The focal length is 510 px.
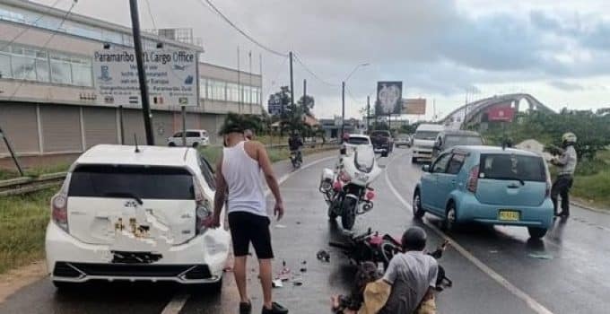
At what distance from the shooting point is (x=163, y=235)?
494 cm

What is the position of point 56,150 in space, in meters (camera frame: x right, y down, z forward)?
(-18.61, -0.50, 38.34)

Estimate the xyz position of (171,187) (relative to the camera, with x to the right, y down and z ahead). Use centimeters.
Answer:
(-134, 30, 513)

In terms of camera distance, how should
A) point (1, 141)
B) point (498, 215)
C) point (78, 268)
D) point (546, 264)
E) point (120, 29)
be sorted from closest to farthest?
point (78, 268), point (546, 264), point (498, 215), point (1, 141), point (120, 29)

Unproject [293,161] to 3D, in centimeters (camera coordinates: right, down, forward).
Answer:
(-55, 24, 2492)

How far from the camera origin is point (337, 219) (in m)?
10.2

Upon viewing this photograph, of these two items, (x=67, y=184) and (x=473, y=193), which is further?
(x=473, y=193)

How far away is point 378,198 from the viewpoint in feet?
44.8

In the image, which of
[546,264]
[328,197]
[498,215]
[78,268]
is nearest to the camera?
[78,268]

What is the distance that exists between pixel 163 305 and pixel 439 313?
269 cm

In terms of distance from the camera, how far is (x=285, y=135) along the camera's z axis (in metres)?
62.3

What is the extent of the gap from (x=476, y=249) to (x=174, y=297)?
4.70 meters

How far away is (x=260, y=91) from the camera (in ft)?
251

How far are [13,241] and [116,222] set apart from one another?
11.4ft

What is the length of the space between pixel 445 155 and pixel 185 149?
5.78 metres

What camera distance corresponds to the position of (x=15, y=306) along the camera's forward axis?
501 cm

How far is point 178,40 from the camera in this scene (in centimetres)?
5869

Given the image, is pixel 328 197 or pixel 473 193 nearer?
pixel 473 193

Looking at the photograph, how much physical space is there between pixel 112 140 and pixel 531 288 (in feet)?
144

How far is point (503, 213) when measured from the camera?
8391 millimetres

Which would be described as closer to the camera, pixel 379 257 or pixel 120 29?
pixel 379 257

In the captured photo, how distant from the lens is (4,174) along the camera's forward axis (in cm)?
1778

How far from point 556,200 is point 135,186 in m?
9.41
